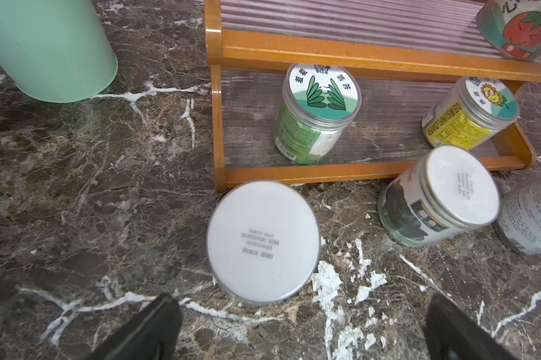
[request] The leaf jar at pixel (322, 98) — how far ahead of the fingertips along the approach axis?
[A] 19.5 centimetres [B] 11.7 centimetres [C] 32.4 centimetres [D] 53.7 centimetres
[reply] [A]
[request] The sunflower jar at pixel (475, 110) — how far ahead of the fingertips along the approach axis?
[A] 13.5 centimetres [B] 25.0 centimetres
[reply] [B]
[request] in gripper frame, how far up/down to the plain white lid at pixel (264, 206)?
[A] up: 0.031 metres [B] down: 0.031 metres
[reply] [B]
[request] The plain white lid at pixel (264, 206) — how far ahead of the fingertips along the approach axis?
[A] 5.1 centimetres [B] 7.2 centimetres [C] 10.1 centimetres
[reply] [C]
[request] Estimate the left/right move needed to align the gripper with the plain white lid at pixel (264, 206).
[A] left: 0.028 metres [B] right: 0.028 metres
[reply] [A]
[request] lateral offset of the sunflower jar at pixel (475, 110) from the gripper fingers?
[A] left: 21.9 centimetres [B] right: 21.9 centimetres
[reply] [B]
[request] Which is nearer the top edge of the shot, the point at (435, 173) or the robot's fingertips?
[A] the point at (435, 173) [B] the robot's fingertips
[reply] [A]
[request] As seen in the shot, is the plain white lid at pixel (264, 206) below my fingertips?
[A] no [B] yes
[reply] [A]
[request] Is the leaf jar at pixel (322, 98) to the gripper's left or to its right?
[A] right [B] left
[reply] [A]
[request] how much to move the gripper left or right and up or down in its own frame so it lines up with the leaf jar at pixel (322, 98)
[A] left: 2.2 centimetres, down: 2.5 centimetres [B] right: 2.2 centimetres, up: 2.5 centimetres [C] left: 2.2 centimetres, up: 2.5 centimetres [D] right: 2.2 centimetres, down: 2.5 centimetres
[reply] [B]
